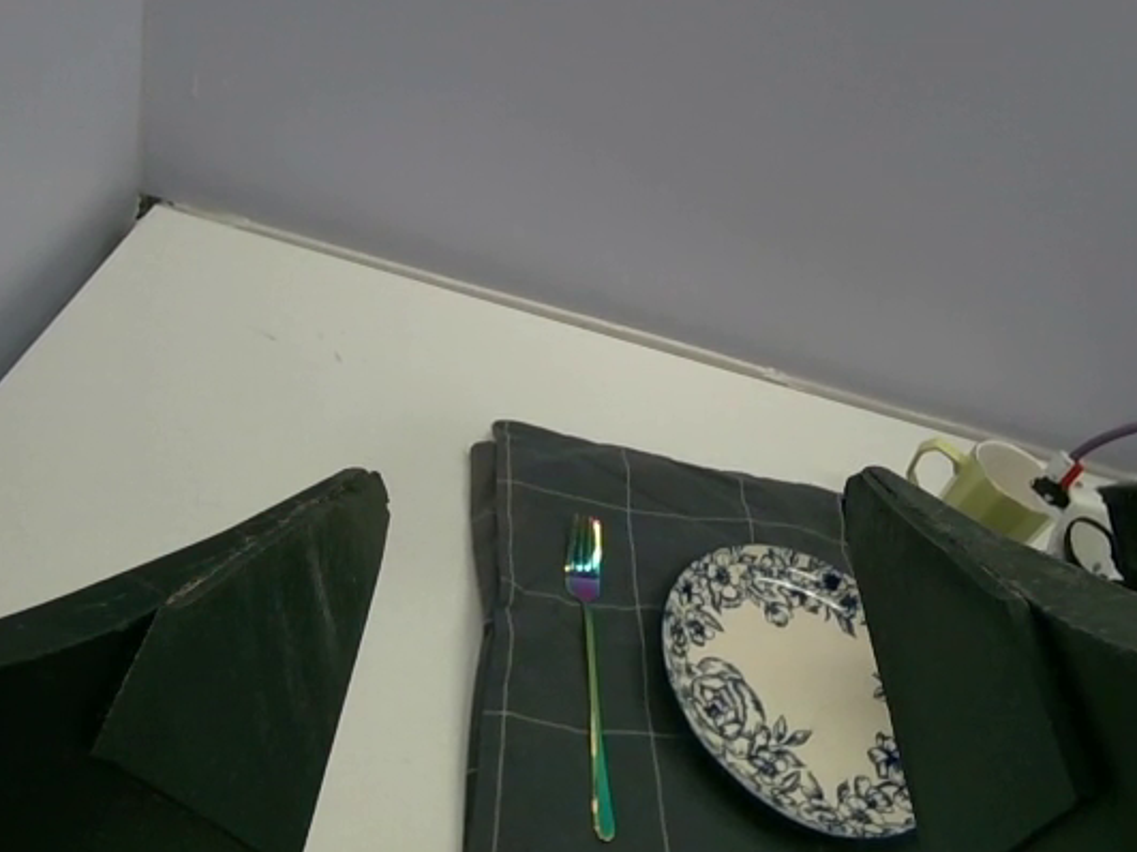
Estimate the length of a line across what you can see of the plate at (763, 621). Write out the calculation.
Physical size: about 20.0 cm
Edge pixels: (740, 546), (814, 829)
Apparent size = sqrt((814 - 740)^2 + (829 - 546)^2) = 293 px
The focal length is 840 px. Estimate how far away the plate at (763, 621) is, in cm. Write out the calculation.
Depth = focal length * physical size / apparent size = 840 * 20.0 / 293 = 57.3 cm
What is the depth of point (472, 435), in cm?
63.7
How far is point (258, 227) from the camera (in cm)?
73.8
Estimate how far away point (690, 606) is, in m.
0.569
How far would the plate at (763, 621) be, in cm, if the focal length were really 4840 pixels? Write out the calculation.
Depth = focal length * physical size / apparent size = 4840 * 20.0 / 293 = 330.4 cm
